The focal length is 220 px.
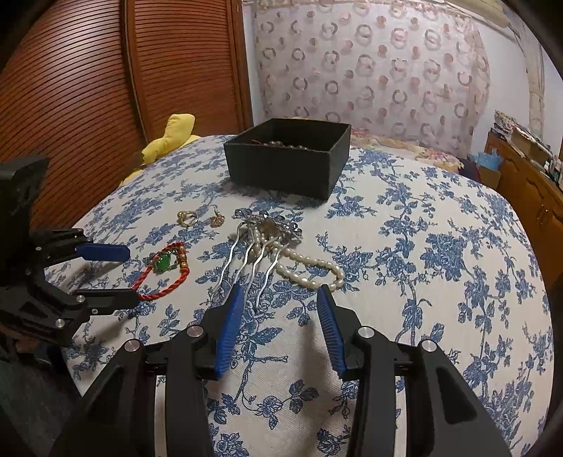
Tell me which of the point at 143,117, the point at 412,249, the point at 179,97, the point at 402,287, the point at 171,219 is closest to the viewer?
the point at 402,287

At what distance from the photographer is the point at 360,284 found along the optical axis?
0.15m

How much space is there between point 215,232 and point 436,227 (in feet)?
0.75

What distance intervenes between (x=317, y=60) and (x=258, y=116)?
914 mm

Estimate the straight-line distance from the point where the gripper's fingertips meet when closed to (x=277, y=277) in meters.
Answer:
0.03

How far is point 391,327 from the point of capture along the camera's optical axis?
0.400ft

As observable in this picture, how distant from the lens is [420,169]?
27.7 cm

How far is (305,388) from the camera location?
0.10 meters

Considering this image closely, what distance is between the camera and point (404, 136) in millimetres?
1658

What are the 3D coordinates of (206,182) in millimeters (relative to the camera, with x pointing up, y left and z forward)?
(77, 104, 286)

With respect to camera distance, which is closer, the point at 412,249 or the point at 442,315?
the point at 442,315

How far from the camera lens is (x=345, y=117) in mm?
1816

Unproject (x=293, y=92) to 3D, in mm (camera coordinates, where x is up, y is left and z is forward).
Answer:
(1471, -135, 1843)

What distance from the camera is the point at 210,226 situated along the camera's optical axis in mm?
213

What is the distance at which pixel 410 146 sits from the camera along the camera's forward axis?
1097 mm

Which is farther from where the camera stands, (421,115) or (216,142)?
(421,115)

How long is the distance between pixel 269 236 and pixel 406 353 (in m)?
0.14

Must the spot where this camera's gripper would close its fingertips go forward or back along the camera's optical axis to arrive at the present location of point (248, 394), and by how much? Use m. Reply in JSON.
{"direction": "back", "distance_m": 0.029}

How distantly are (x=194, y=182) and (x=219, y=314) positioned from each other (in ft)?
0.82

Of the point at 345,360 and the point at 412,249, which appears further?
the point at 412,249

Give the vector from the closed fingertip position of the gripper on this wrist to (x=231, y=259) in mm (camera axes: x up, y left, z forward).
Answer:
(18, 42, 50)

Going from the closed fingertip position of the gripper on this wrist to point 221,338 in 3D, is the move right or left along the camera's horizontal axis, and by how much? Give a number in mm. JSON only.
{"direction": "left", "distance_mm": 24}

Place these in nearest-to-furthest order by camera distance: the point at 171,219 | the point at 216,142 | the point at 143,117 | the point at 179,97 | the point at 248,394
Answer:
the point at 248,394
the point at 171,219
the point at 216,142
the point at 143,117
the point at 179,97

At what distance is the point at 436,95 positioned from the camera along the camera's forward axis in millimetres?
1223

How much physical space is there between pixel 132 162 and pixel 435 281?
758 millimetres

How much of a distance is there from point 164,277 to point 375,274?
176mm

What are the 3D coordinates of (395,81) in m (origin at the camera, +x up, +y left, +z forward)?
(1.391, -1.026, 1.347)
